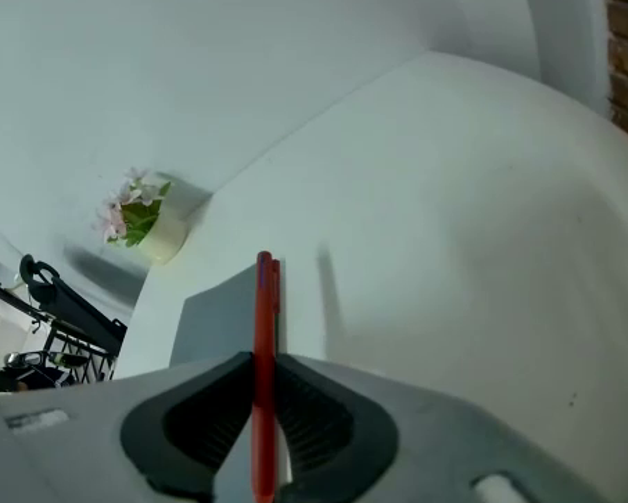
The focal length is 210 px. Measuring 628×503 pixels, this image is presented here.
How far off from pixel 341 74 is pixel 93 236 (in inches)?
36.60

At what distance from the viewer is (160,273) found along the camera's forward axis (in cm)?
40.9

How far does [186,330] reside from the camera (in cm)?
23.5

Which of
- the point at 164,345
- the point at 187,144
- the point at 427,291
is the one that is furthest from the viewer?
the point at 187,144

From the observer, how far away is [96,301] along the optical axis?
0.910 m

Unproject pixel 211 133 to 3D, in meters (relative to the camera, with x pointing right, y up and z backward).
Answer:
(-0.203, 0.249, -0.363)

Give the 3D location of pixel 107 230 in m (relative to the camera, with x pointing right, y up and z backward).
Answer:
(-0.401, 0.041, -0.286)

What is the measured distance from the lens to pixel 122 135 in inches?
12.04

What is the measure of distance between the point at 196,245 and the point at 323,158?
11.21 inches

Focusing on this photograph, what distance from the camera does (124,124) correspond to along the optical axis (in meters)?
0.289

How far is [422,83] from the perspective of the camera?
0.825ft

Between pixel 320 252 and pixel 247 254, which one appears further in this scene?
pixel 247 254

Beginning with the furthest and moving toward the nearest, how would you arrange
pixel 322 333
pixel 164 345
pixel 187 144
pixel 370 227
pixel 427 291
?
pixel 187 144 → pixel 164 345 → pixel 370 227 → pixel 322 333 → pixel 427 291

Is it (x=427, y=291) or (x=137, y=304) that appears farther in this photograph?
(x=137, y=304)

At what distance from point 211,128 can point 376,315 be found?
17.30 inches

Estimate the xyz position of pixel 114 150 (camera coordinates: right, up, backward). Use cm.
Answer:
(-46.1, 24.9, -32.4)

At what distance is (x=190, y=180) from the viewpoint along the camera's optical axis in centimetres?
43.7

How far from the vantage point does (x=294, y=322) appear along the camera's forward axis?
17.3cm

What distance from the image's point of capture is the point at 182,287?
1.018 ft

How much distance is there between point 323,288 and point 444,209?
115 millimetres

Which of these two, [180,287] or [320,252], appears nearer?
[320,252]

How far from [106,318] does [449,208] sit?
0.983 m

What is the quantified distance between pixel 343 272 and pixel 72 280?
4.960 feet
